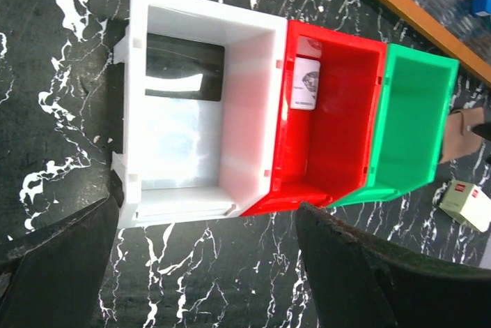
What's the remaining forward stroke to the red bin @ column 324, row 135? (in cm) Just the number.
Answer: 16.7
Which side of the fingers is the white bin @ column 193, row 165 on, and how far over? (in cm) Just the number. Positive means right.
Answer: -1.4
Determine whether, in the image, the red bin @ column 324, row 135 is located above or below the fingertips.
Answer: above
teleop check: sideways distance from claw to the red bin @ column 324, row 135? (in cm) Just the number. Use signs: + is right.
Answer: +13.4
